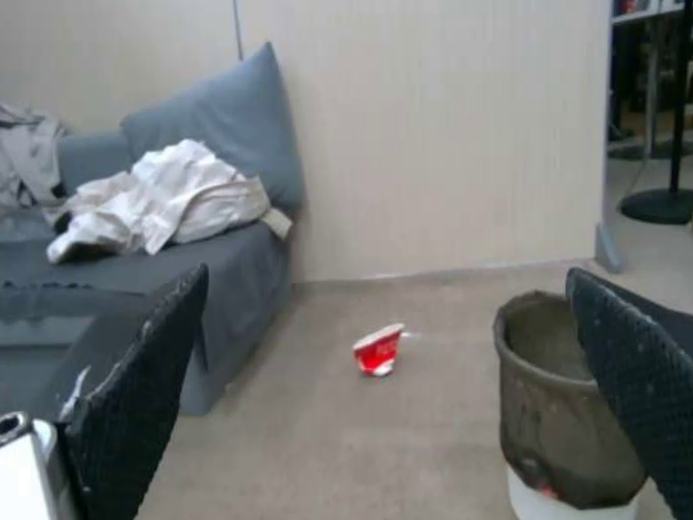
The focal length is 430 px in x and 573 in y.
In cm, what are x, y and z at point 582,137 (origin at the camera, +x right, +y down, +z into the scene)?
(84.2, -32.8, 158.0)

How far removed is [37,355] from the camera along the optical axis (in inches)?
45.00

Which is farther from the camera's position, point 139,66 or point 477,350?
point 139,66

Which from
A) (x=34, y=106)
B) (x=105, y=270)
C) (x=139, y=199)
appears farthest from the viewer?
(x=34, y=106)

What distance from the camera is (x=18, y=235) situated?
1.64 m

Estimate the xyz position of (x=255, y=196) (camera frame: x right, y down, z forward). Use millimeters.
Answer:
(-294, -154, 1423)

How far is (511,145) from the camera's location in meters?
1.61

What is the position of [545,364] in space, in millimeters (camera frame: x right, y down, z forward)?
(365, 144, 803)

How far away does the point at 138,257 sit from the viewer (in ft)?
4.03

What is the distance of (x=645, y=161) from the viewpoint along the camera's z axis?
287.3 cm

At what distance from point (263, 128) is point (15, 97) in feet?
3.66

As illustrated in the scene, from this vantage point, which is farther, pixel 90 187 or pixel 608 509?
pixel 90 187

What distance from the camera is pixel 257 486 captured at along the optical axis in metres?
0.86

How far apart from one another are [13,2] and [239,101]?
101.1 centimetres

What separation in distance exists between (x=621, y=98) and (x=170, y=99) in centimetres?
383.5

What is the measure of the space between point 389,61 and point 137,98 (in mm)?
997

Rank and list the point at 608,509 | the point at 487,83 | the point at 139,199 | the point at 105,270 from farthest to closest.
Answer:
1. the point at 487,83
2. the point at 139,199
3. the point at 105,270
4. the point at 608,509

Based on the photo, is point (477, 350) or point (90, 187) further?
point (90, 187)

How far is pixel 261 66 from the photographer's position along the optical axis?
1.54 meters

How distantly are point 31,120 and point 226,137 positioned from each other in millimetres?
842

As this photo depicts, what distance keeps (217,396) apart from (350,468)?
439mm

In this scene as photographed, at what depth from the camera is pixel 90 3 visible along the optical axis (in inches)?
65.88

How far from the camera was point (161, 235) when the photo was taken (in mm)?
1271
